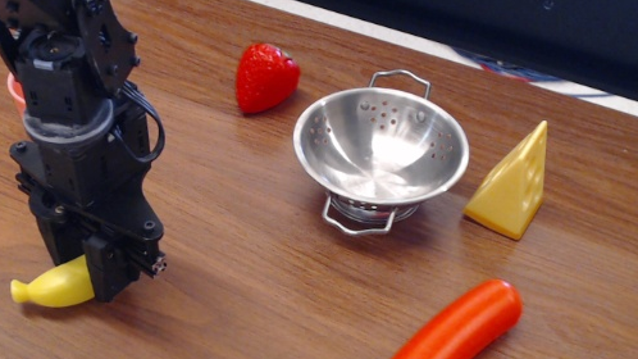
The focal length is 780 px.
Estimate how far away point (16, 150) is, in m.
0.399
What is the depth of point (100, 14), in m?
0.310
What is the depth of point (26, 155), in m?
0.396
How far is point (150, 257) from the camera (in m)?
0.369
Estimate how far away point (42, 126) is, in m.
0.341
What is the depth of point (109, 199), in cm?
37.3
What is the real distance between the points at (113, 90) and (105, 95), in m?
0.005
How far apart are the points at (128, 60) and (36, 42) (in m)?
0.042
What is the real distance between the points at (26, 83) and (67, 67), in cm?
2.4
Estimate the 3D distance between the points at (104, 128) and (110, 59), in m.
0.032
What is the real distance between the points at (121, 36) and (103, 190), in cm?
7.6
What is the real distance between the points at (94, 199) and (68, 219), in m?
0.039
